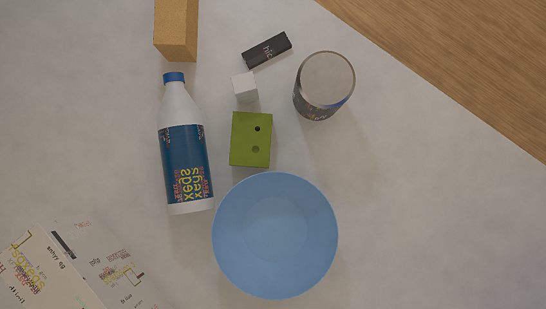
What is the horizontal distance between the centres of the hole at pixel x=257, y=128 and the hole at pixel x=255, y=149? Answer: About 3 cm.
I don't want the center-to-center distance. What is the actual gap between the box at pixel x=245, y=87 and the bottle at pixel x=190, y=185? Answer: About 6 cm.
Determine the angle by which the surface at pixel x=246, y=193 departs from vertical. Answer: About 41°.
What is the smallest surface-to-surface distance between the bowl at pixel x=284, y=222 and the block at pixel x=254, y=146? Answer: About 1 cm.
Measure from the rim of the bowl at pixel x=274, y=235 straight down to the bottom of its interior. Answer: About 5 cm.
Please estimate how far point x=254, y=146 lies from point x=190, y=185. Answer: About 11 cm.
